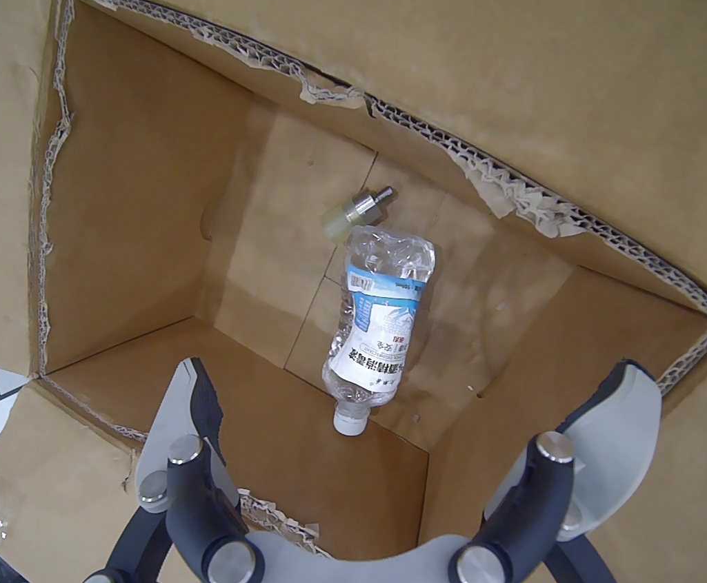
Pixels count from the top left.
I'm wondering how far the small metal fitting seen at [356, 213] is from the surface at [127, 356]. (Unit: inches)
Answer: 8.6 inches
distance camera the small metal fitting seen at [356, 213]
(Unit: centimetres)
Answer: 27.1 centimetres
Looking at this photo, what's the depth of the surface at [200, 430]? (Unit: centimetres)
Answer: 9.3 centimetres
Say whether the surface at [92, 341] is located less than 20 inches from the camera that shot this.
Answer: yes
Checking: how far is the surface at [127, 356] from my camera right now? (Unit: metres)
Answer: 0.272 metres
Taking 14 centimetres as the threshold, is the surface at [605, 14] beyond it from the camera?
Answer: no
